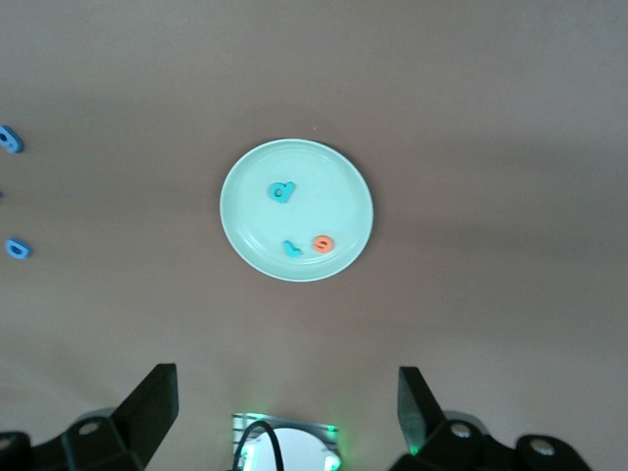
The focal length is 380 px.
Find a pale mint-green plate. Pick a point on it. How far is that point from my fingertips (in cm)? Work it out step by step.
Where the fingertips would meet: at (291, 375), depth ≈ 16.4 cm
Pale mint-green plate: at (330, 203), depth ≈ 50.2 cm
Ahead = object depth − fingertip depth = 50.2 − 16.4 = 33.8 cm
Right of the fingertips ≈ 2.9 cm
Down from the fingertips ≈ -10.4 cm
Total distance = √(ahead² + right² + down²) = √(33.8² + 2.9² + (-10.4)²) = 35.5 cm
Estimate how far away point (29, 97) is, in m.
0.482
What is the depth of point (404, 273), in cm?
54.0
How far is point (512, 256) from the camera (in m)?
0.513
